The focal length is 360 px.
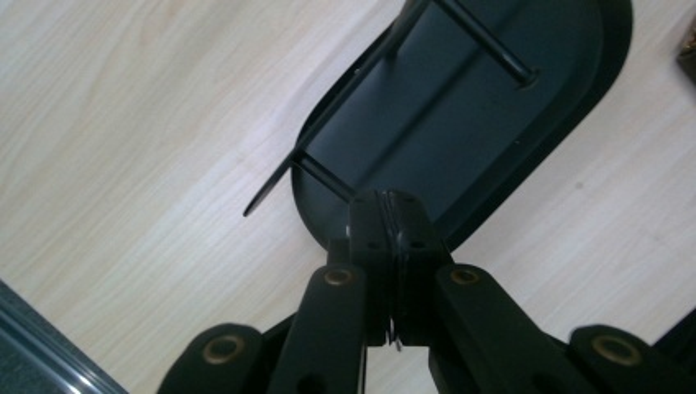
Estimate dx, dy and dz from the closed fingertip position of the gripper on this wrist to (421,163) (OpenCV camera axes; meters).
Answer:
(0.050, -0.035, 0.179)

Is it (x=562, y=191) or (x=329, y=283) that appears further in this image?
(x=562, y=191)

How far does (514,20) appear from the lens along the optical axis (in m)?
0.282

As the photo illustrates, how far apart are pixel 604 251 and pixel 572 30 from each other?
186 millimetres

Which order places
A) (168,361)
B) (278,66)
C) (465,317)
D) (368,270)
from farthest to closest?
1. (168,361)
2. (278,66)
3. (368,270)
4. (465,317)

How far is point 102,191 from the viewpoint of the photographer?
0.957 ft

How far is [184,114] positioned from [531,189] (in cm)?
29.1

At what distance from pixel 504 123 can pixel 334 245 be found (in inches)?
9.57

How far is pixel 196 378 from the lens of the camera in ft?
0.167

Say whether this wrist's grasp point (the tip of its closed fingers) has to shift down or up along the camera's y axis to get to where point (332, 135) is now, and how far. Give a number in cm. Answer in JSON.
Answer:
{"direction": "up", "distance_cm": 5.7}

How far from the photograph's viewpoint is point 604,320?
30.8 cm

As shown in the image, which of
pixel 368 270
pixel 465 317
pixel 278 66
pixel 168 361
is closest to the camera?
pixel 465 317

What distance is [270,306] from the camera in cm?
30.4

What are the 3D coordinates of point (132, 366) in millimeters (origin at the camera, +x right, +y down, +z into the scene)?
(-189, 148, 309)

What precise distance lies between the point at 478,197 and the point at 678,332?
234 mm

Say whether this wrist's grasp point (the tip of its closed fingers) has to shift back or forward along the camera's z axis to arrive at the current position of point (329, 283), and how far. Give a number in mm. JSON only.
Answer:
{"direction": "back", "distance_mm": 42}

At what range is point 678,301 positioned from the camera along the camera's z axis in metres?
0.307

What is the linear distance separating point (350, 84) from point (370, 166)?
66mm

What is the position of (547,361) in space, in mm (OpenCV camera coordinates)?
(29, 24, 51)

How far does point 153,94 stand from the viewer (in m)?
0.285

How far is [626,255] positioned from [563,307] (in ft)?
0.227

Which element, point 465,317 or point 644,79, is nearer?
point 465,317

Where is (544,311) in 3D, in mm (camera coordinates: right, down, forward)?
(170, 99, 307)

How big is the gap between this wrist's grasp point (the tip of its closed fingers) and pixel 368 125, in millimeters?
186

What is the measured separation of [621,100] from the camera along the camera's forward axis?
290 millimetres

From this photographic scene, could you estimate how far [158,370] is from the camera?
0.310 metres

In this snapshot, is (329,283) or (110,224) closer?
(329,283)
